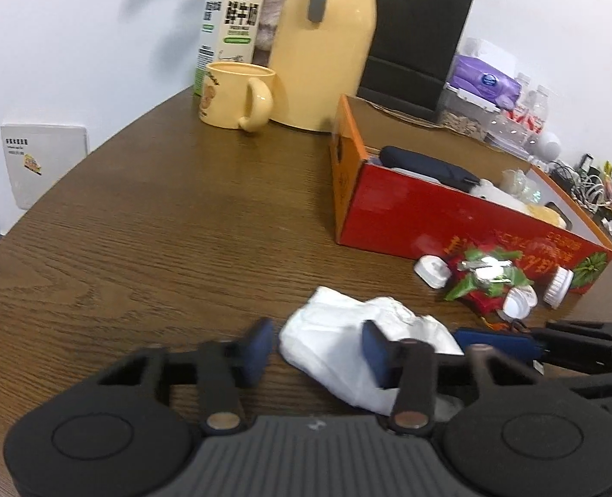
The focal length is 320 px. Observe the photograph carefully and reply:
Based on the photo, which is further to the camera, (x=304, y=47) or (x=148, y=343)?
(x=304, y=47)

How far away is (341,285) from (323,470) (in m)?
0.171

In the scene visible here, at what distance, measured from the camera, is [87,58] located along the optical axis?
0.556m

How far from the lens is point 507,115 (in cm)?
57.6

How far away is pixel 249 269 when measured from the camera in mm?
209

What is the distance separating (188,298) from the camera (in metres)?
0.179

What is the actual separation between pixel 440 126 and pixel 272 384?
0.391m

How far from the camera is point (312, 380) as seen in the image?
0.505ft

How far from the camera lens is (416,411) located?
0.062 metres

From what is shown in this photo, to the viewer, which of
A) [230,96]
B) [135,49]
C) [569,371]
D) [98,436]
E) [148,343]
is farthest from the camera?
[135,49]

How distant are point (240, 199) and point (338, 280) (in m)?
0.113

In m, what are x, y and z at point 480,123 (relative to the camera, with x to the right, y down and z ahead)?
(0.334, -0.242, 0.522)

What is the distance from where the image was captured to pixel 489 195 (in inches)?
12.09

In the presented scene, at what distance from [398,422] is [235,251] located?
177 millimetres

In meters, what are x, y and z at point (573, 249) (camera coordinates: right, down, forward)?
(0.260, 0.001, 0.233)

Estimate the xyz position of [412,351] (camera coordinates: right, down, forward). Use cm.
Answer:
(3.4, 3.3, 9.4)

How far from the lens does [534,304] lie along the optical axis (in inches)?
9.04

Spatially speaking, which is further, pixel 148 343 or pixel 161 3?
pixel 161 3

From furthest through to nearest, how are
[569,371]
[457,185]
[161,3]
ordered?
[161,3]
[457,185]
[569,371]

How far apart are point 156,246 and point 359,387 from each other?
0.159 m

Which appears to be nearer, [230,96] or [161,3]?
[230,96]

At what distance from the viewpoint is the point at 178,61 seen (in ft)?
1.923

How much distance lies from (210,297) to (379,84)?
504mm
